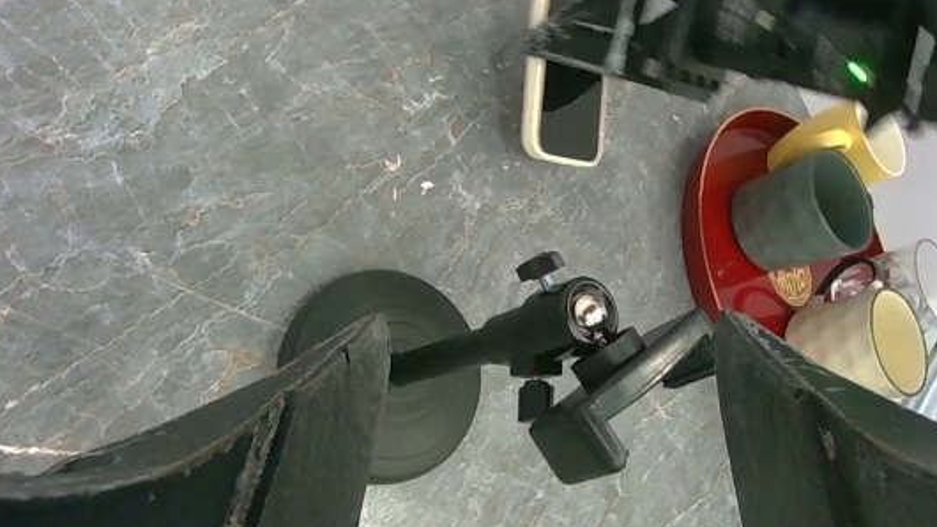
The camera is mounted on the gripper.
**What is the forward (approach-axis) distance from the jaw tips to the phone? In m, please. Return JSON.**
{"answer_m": 0.280}

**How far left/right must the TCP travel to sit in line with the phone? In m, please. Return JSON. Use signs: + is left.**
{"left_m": -0.004}

